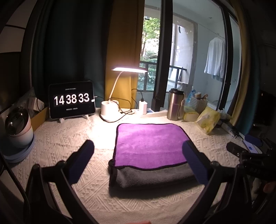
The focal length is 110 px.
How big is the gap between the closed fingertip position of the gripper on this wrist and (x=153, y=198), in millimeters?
170

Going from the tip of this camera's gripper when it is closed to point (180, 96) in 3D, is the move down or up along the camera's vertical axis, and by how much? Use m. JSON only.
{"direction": "up", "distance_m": 0.112}

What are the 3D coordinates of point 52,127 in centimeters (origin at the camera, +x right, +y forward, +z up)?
(-37.6, 35.4, -6.7)

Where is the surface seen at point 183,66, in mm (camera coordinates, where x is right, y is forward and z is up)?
(1113, 2214, 1095)

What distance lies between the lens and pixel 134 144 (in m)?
0.345

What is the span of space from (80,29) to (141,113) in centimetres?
55.6

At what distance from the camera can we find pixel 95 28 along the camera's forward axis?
368 mm

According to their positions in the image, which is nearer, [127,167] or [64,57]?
[127,167]

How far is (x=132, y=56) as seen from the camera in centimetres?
46.8

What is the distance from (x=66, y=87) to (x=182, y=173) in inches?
23.14

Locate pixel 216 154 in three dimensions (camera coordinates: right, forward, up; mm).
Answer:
(300, 293, -161)

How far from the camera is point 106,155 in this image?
0.289 metres

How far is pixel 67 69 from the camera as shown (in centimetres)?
42.9

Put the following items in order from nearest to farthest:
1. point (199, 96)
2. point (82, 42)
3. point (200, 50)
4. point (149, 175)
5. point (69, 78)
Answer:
point (149, 175)
point (82, 42)
point (69, 78)
point (199, 96)
point (200, 50)

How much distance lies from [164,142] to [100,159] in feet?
0.749

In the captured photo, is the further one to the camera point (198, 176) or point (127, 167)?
point (127, 167)

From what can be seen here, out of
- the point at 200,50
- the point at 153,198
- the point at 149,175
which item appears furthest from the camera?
the point at 200,50

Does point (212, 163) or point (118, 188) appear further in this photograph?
point (118, 188)

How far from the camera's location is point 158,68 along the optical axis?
0.674m

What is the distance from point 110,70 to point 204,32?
97.90 inches

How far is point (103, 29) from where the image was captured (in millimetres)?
379

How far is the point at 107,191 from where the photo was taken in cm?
18.2

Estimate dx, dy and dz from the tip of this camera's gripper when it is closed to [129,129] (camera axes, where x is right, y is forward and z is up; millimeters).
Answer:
(-31, 293, -38)

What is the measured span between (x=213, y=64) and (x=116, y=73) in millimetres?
1837

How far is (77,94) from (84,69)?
135 mm

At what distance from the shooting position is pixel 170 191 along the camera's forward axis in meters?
0.192

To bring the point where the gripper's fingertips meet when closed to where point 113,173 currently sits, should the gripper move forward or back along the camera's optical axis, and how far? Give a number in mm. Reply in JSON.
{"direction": "forward", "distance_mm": 81}
